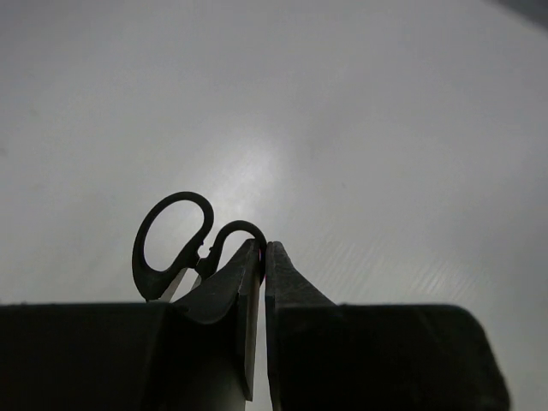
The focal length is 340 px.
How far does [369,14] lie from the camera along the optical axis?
0.362 meters

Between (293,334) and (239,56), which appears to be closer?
(293,334)

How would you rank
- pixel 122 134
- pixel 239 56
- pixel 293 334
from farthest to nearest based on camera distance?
pixel 239 56, pixel 122 134, pixel 293 334

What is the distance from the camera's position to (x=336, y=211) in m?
0.296

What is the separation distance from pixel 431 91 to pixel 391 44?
0.066 m

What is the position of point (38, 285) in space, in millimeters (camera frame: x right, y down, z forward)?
(-192, 61, 268)

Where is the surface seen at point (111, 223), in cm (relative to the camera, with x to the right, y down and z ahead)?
(-14.1, 1.1, 28.5)

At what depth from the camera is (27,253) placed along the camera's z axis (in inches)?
10.81

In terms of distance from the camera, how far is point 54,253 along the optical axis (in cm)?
27.5

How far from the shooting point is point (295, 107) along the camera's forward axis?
12.79 inches

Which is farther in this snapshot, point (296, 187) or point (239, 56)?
point (239, 56)

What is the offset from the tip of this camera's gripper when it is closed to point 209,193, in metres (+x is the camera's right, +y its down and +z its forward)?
(-0.053, -0.032, 0.147)

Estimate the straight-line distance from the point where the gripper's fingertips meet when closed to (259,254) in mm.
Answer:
16

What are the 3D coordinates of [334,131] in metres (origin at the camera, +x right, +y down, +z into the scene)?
(0.055, -0.075, 0.319)

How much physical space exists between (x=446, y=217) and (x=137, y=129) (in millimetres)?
294

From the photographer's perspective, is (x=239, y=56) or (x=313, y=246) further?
(x=239, y=56)

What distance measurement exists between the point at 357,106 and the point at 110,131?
0.237 metres

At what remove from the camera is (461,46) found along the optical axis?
35.4 centimetres

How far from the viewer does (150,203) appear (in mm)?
291

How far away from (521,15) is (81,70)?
475 millimetres

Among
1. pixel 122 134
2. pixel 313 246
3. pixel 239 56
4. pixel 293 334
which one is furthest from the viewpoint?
pixel 239 56

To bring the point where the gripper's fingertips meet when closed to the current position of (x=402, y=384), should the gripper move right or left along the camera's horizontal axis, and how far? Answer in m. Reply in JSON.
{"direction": "right", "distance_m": 0.017}

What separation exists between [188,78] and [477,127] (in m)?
0.289

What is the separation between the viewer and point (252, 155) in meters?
0.308

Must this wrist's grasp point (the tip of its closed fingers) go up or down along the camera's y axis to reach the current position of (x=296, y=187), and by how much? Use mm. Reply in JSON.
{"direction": "up", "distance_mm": 36}

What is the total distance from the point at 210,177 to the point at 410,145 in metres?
0.191

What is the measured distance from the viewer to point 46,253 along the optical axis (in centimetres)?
27.5
